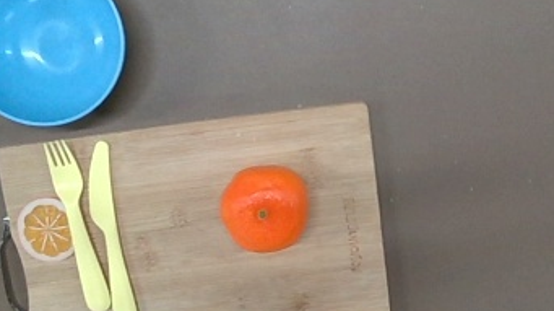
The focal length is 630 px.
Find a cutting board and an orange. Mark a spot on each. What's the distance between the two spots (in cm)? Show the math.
Cutting board: at (229, 310), depth: about 57.7 cm
Orange: at (265, 199), depth: about 50.3 cm
Gap in the image plane: about 11.3 cm
Depth gap = 57.7 - 50.3 = 7.4 cm
Straight-line distance = sqrt(gap in the image plane^2 + depth gap^2) = sqrt(11.3^2 + 7.4^2) = 13.5 cm
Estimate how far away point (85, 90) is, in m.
0.532
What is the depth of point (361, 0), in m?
0.555
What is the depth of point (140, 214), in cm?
56.1
